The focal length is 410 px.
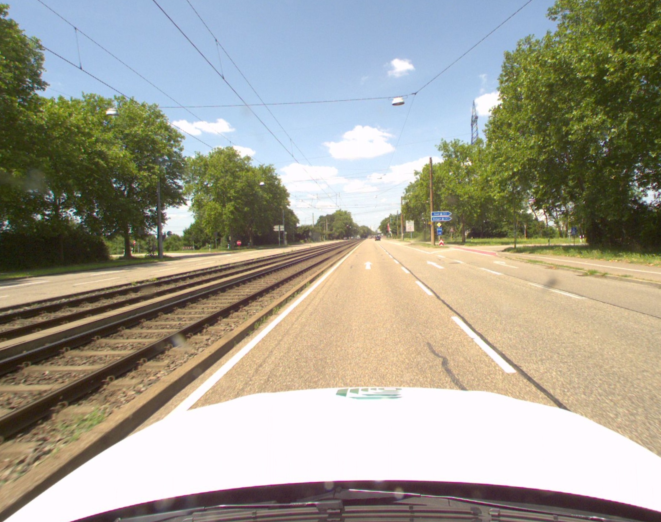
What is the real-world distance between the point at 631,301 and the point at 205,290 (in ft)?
37.3

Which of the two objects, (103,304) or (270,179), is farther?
(270,179)

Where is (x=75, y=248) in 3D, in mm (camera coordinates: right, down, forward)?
(-25255, -1429, 42951)

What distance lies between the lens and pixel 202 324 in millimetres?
7447

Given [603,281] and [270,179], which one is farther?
[270,179]

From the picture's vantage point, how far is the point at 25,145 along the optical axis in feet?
90.0

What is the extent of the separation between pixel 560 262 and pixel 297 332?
17.0m

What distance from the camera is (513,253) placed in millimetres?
28098

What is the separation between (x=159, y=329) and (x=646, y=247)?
27.8 m

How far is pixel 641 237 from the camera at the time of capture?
962 inches

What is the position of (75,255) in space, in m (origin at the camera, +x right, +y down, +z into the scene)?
(-24.78, -0.63, 42.16)

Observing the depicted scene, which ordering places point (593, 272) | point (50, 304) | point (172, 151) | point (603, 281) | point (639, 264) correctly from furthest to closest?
point (172, 151) > point (639, 264) > point (593, 272) > point (603, 281) > point (50, 304)

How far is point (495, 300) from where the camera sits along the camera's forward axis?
912 centimetres

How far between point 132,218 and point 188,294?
3376cm

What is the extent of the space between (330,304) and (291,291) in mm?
1704

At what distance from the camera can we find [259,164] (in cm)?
7807

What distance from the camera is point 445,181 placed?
49985 mm

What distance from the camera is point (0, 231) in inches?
1327

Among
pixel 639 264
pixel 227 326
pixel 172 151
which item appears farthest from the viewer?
pixel 172 151

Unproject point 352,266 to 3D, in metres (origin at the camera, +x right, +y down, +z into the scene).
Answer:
(1.18, 0.23, 20.22)

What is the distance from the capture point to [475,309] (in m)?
8.23

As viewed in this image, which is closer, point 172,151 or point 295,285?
point 295,285

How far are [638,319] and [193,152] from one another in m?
67.1
